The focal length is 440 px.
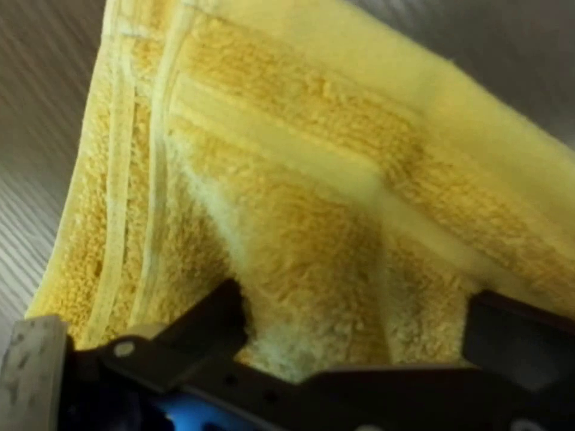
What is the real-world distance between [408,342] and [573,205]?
0.059 m

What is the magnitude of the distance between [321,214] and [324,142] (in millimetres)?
21

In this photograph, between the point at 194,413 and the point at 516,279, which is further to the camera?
the point at 516,279

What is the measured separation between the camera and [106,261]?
141 millimetres

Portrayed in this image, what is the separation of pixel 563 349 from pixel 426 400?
47mm

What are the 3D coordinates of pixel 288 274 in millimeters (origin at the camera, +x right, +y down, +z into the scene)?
(0, 18, 132)

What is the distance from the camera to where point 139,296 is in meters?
0.140

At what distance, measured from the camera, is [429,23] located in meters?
0.121

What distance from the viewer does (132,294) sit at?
0.141 m

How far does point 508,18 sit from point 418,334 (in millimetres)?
92

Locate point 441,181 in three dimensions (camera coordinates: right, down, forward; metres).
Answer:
(0.043, -0.010, 0.125)

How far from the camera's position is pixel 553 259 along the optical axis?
0.400 feet

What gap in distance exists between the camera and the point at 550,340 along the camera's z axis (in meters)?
0.108

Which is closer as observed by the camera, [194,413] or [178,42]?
[194,413]

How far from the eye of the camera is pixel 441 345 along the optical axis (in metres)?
0.132

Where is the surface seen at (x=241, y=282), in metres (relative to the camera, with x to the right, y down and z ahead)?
(-0.014, 0.021, 0.135)

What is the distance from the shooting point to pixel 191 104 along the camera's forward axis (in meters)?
0.131

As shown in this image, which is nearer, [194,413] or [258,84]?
[194,413]

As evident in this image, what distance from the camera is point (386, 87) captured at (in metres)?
0.125

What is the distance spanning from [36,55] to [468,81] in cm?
13.4

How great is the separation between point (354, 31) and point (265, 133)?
0.038 meters
